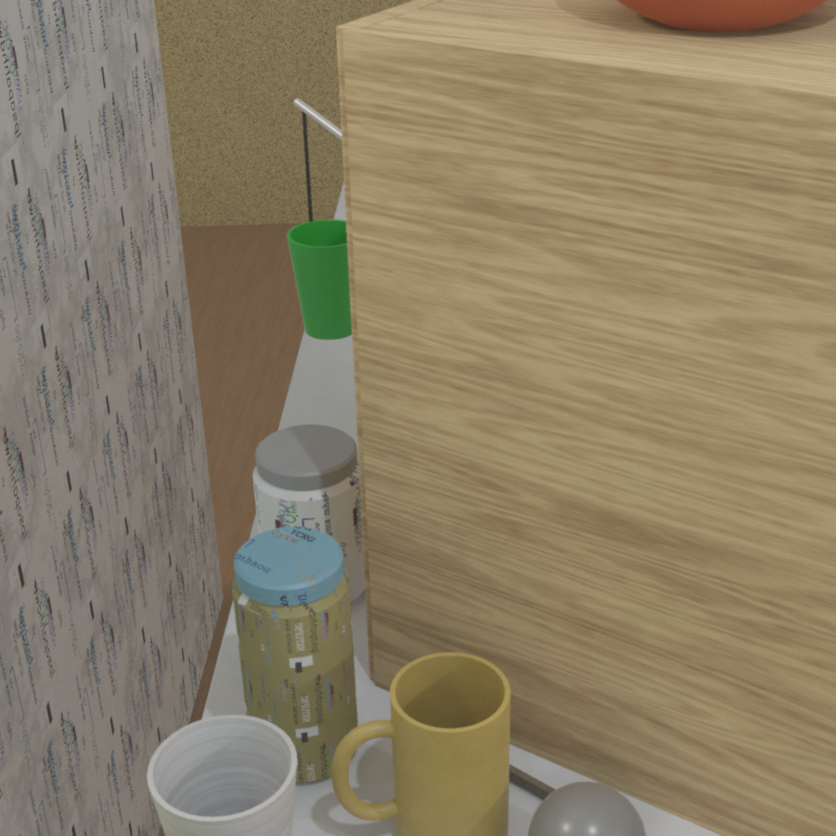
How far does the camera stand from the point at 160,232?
1831mm

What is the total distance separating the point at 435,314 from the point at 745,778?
1.049 ft

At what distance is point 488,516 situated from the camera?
788mm

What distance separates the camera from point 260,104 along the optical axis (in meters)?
3.70

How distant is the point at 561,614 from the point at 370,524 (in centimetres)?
13.9

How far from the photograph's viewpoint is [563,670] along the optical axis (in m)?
0.81

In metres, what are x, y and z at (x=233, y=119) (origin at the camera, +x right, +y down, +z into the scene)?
(-0.516, -0.837, 3.717)

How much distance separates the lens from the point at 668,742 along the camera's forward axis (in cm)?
78.4

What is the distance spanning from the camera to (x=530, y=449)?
748 mm

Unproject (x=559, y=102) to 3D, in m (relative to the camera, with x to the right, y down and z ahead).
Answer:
(0.069, -0.154, 0.646)

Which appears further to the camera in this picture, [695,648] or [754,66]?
[695,648]

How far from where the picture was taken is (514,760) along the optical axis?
2.789 feet

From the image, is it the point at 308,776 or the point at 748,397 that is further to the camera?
the point at 308,776

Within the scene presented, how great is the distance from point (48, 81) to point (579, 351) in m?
0.86

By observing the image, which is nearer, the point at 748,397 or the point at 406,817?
the point at 748,397

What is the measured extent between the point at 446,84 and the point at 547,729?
406 millimetres

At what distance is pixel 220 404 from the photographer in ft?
9.52
